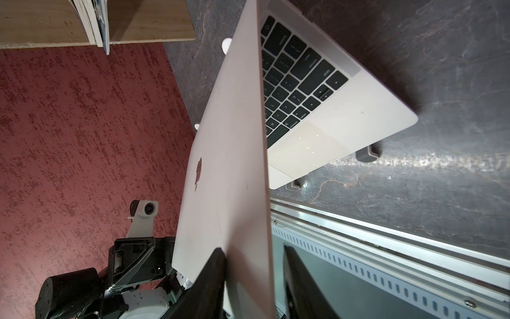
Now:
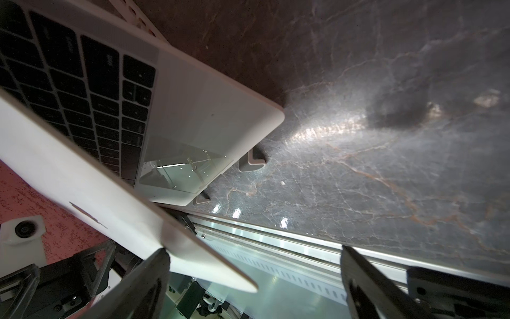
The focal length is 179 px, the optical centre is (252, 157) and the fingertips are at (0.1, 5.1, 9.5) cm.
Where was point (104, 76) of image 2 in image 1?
[314, 81]
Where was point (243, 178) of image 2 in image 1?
[347, 170]
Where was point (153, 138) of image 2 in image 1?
[305, 124]
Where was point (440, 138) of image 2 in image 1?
out of view
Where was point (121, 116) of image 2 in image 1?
[299, 106]
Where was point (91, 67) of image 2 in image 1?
[311, 75]
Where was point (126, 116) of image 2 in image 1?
[302, 106]
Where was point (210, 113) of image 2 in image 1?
[360, 111]
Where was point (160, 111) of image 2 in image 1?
[328, 105]
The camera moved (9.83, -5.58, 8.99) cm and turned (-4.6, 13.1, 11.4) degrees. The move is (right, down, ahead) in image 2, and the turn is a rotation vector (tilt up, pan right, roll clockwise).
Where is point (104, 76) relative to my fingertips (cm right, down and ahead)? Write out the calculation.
Same point in image 1: (314, 81)
Lens distortion: small
Without the rotation = (314, 81) rotated by (4.6, -13.1, -11.4) degrees = (255, 60)
Parallax in x = 255 − 104 = 151 px
Pixels from centre = 255 − 252 = 3 px
Depth = (focal length × move right − pixels from centre × move ahead) / parallax = (179 × 9.83 − 3 × 8.99) / 151 = (1759.57 − 26.97) / 151 = 1732.6 / 151 = 11.5 cm
Right of the camera ≈ -9.5 cm
Down from the camera ≈ -4.8 cm
From the fingertips = (right, down, depth) − fingertips = (-9.5, -4.8, 11.5) − (0.1, 5.1, 9.5) = (-9.6, -9.9, 2.0) cm
Between the fingers? no
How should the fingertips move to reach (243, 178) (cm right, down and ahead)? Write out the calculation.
Same point in image 1: (347, 170)
Lens distortion: small
Without the rotation = (347, 170) rotated by (4.6, -13.1, -11.4) degrees = (299, 142)
Parallax in x = 299 − 243 = 56 px
Pixels from centre = 299 − 252 = 47 px
Depth = (focal length × move right − pixels from centre × move ahead) / parallax = (179 × 9.83 − 47 × 8.99) / 56 = (1759.57 − 422.53) / 56 = 1337.04 / 56 = 23.9 cm
Right of the camera = (x − centre x) × depth / focal length = (243 − 252) × 23.9 / 179 = -1.2 cm
Down from the camera = (y − centre y) × depth / focal length = (178 − 157) × 23.9 / 179 = 2.8 cm
From the fingertips = (right, down, depth) − fingertips = (-1.2, 2.8, 23.9) − (0.1, 5.1, 9.5) = (-1.3, -2.3, 14.4) cm
Between the fingers? no
